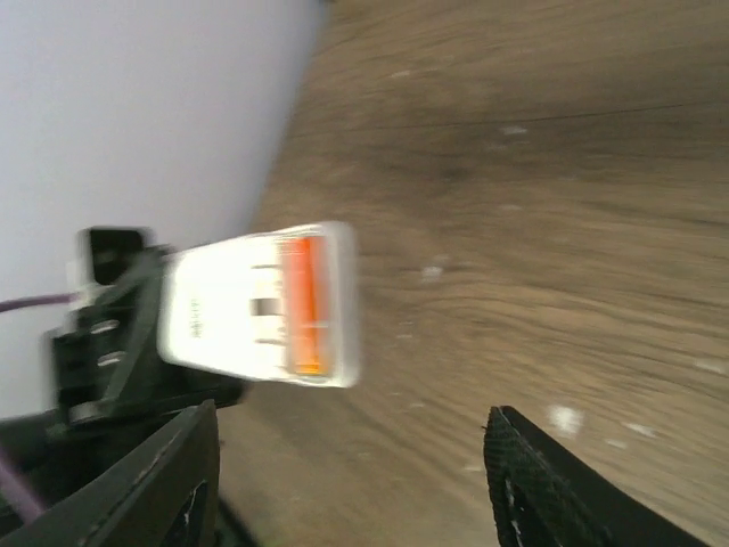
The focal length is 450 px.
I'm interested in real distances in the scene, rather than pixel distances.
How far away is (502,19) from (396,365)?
34.0 cm

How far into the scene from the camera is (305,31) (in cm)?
71.5

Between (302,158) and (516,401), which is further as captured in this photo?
(302,158)

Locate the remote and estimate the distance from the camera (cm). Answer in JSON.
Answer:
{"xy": [257, 305], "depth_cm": 15.7}

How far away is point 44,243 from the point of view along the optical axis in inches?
21.74

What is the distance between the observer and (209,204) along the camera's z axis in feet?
2.211

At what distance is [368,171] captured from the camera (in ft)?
1.640

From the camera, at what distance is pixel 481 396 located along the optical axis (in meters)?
0.338

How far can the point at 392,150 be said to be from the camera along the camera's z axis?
0.481 metres

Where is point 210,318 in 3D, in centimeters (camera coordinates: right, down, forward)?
(-6.2, 1.8, 18.0)

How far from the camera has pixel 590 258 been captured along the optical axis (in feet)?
1.007

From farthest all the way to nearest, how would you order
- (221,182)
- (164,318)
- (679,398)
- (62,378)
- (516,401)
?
(221,182) → (516,401) → (679,398) → (62,378) → (164,318)

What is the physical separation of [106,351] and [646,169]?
351 millimetres

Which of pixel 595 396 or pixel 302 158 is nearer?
pixel 595 396

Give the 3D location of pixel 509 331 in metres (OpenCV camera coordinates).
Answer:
(0.111, 0.044, 0.335)

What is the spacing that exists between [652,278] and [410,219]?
216 millimetres

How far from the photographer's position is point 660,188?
28.7 centimetres

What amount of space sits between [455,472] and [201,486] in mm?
286
